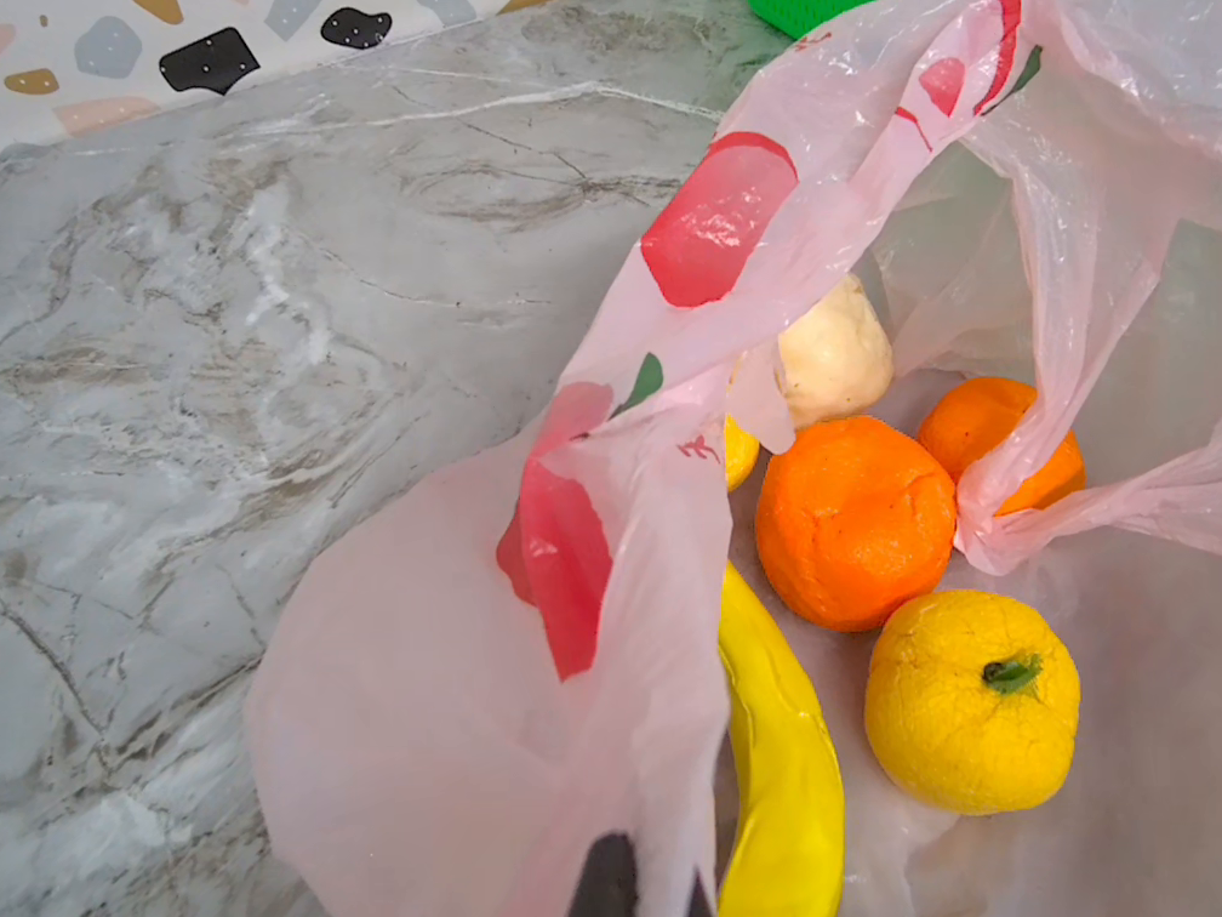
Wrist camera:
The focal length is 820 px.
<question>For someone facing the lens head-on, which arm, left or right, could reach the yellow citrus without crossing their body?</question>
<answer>left</answer>
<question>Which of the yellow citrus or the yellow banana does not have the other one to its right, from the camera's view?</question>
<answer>the yellow citrus</answer>
